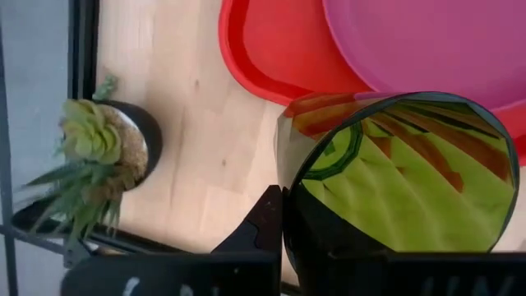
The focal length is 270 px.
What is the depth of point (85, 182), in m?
0.229
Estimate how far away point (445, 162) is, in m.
0.121
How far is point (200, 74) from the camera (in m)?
0.283
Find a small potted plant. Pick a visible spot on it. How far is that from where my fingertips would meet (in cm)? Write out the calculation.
Where the fingertips would meet: at (289, 197), depth ≈ 11.0 cm
Small potted plant: at (110, 148), depth ≈ 24.3 cm
Ahead = object depth - fingertip depth = 24.3 - 11.0 = 13.3 cm
Right of the fingertips ≈ -15.2 cm
Down from the fingertips ≈ -2.1 cm
Distance = sqrt(ahead^2 + right^2 + down^2) = sqrt(13.3^2 + (-15.2)^2 + (-2.1)^2) = 20.3 cm
